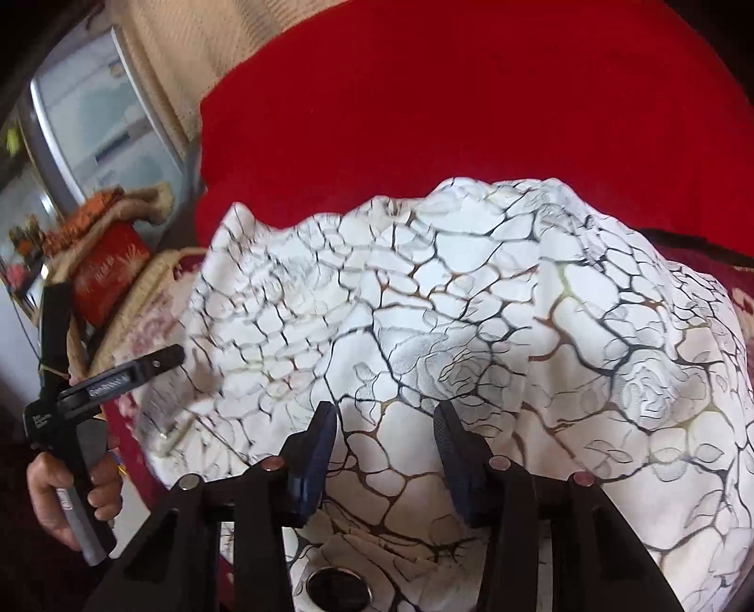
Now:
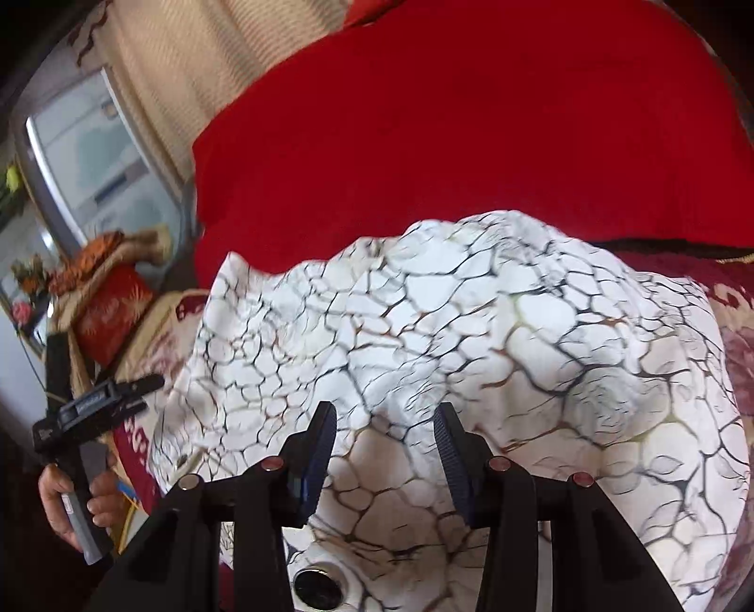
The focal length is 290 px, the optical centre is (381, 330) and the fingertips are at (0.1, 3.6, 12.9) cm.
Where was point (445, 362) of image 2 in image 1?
[487, 329]
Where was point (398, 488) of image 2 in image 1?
[437, 472]
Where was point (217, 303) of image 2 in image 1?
[218, 256]
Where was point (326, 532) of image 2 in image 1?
[349, 523]
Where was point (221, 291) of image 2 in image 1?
[223, 242]
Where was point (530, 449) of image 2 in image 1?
[579, 430]
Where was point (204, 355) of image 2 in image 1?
[201, 311]
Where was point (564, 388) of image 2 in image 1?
[612, 366]
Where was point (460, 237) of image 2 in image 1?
[496, 199]
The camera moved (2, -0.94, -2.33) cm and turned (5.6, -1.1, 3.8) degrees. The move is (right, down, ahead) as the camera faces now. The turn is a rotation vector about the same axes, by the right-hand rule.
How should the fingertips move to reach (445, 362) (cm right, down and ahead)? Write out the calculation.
Match in image 1: (487, 329)
Lens distortion: small
Corrected for the turn = (487, 329) rotated by (-5.6, 1.1, -3.8) degrees = (494, 350)
Parallax in x = 494 - 445 = 49 px
Pixels from centre = 494 - 381 = 113 px
Depth = (focal length * move right - pixels from centre * move ahead) / parallax = (290 * 2 - 113 * (-2.33)) / 49 = (580 - (-263.29)) / 49 = 843.29 / 49 = 17.2 cm
Right of the camera = (x - centre x) * depth / focal length = (445 - 381) * 17.2 / 290 = 3.8 cm
Down from the camera = (y - centre y) * depth / focal length = (362 - 330) * 17.2 / 290 = 1.9 cm
Offset = (right, down, depth) - fingertips = (3.8, 1.9, 17.2) - (0.1, 3.6, 12.9) = (3.7, -1.7, 4.3) cm
If I closed now, would that point be between the fingertips? no
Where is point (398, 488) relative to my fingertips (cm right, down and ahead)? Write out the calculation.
Match in image 1: (437, 472)
Lens distortion: large, but it mostly cancels out here
Corrected for the turn = (437, 472) rotated by (-5.6, 1.1, -3.8) degrees = (457, 505)
Parallax in x = 457 - 398 = 59 px
Pixels from centre = 457 - 381 = 76 px
Depth = (focal length * move right - pixels from centre * move ahead) / parallax = (290 * 2 - 76 * (-2.33)) / 59 = (580 - (-177.08)) / 59 = 757.08 / 59 = 12.8 cm
Right of the camera: about 0.9 cm
Down from the camera: about 7.8 cm
Offset = (right, down, depth) - fingertips = (0.9, 7.8, 12.8) - (0.1, 3.6, 12.9) = (0.8, 4.2, -0.1) cm
If I closed now, would that point be between the fingertips? no
